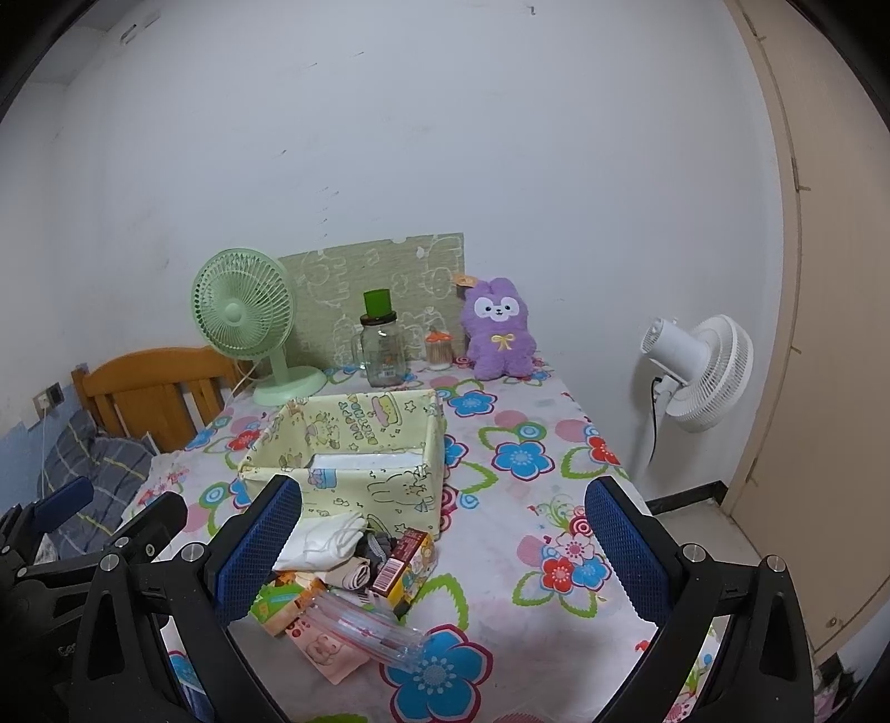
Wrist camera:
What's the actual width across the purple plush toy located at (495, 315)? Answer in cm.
~11.6 centimeters
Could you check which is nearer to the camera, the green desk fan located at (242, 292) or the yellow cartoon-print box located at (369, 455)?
the yellow cartoon-print box
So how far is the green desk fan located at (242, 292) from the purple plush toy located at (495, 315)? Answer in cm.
~47.0 centimeters
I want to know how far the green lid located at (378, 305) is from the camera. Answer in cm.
~61.7 centimeters
